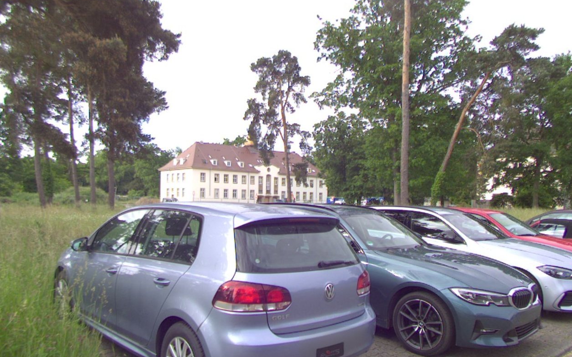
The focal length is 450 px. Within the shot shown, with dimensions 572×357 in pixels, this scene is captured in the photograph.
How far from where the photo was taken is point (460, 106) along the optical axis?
51.1 metres

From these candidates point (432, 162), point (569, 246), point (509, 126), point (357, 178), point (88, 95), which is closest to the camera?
point (569, 246)

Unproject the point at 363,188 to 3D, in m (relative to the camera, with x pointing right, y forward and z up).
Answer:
(12.83, 76.96, -1.68)

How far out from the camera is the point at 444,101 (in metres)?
50.4

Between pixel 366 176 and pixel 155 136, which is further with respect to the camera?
pixel 366 176

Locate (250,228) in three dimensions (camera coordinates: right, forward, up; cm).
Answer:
(-26, 322, -35)

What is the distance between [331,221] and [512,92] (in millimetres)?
49380

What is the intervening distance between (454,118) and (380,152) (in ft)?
35.4

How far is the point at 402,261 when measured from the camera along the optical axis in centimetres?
500

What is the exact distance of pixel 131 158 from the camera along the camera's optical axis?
1958 inches

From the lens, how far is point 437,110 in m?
54.9

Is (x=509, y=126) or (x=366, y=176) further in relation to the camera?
(x=366, y=176)

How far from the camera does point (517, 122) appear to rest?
4894 cm

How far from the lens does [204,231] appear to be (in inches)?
135

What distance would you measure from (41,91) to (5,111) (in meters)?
1.20

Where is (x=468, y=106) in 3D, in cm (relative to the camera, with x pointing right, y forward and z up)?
(1899, 4941, 726)

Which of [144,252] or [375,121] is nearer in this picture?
[144,252]

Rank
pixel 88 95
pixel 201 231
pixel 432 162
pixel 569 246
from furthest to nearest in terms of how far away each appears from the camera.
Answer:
pixel 432 162
pixel 88 95
pixel 569 246
pixel 201 231

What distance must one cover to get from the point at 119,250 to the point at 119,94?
4916 mm

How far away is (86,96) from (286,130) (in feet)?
171

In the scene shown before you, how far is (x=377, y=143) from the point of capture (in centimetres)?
5372

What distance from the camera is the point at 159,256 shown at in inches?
142

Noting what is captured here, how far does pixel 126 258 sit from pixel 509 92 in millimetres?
50077
